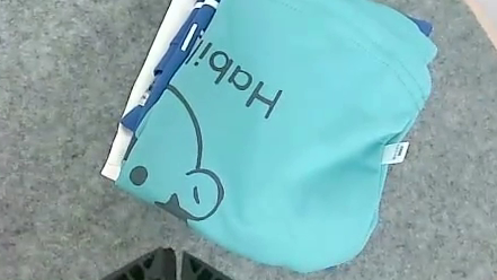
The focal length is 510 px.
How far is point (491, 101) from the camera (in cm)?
38.7
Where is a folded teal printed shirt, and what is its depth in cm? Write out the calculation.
Location: (290, 125)
Endpoints: (176, 74), (381, 157)
Apparent size = sqrt((381 - 176)**2 + (157 - 74)**2) = 221 px
Physical size ~ 12.9 cm
Depth = focal length * physical size / apparent size = 510 * 12.9 / 221 = 29.8 cm
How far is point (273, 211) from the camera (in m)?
0.279
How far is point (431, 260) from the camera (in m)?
0.361
